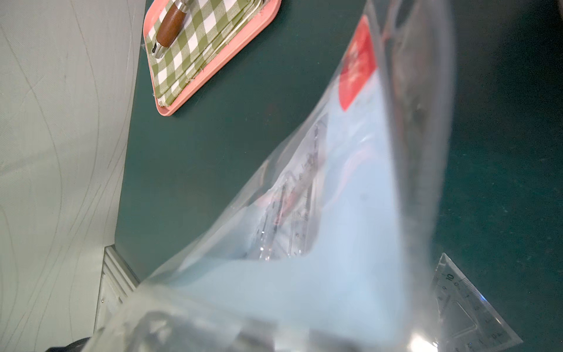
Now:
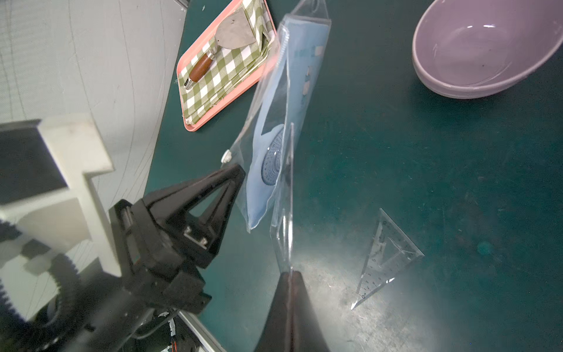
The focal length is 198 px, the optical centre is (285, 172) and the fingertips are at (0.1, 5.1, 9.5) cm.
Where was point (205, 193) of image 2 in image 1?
out of view
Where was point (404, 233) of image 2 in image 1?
[485, 298]
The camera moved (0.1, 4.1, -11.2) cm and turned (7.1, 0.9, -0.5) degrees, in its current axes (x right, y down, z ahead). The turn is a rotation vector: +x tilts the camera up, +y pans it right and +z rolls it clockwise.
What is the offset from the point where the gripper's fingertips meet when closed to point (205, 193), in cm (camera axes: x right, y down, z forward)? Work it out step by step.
Same point in image 1: out of view, so can't triangulate
Depth by eye ≈ 15.7 cm
Right of the camera ≈ -6.4 cm
Down from the camera ≈ 1.5 cm
Offset = (right, down, depth) - fingertips = (-6.4, 1.5, 15.7) - (0.1, 5.1, 9.5) = (-6.5, -3.6, 6.2) cm
Between the fingers? no
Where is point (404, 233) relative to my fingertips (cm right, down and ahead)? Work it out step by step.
Same point in image 1: (485, 298)
Lens distortion: small
Without the rotation = (485, 298) rotated by (-7.1, -0.9, 0.5) degrees = (496, 335)
Disparity in y = 335 - 233 = 102 px
Pixels from centre = 335 - 172 = 163 px
Depth = (focal length × move down - pixels from centre × move ahead) / disparity = (198 × 4.1 - 163 × (-11.2)) / 102 = (811.8 - (-1825.6)) / 102 = 2637.4 / 102 = 25.9 cm
Right of the camera ≈ 15.6 cm
Down from the camera ≈ 7.4 cm
Offset = (right, down, depth) - fingertips = (15.6, 7.4, 25.9) - (0.1, 5.1, 9.5) = (15.5, 2.3, 16.4) cm
Between the fingers? no
